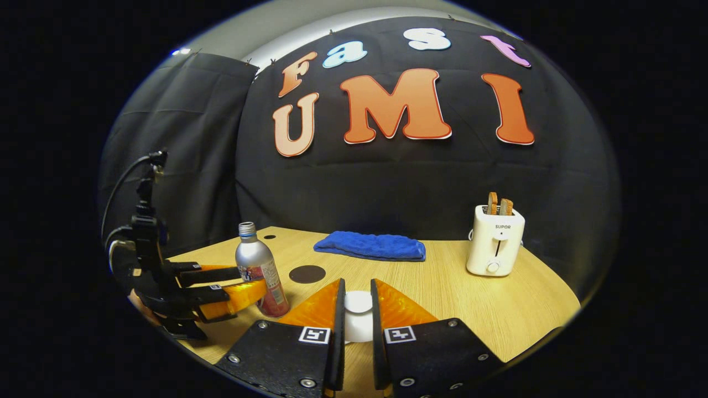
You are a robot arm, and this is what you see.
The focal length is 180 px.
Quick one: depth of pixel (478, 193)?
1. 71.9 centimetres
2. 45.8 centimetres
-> 2
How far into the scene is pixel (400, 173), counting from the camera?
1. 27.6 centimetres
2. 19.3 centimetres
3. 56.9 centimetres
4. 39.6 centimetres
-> 3
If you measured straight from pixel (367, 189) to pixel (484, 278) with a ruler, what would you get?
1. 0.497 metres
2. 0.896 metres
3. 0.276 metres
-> 1
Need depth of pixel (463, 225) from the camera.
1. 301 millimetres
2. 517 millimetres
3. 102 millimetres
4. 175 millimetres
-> 2
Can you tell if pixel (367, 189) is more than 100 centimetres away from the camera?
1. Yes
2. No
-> 2
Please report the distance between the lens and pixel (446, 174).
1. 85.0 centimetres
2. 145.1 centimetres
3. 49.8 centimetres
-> 3
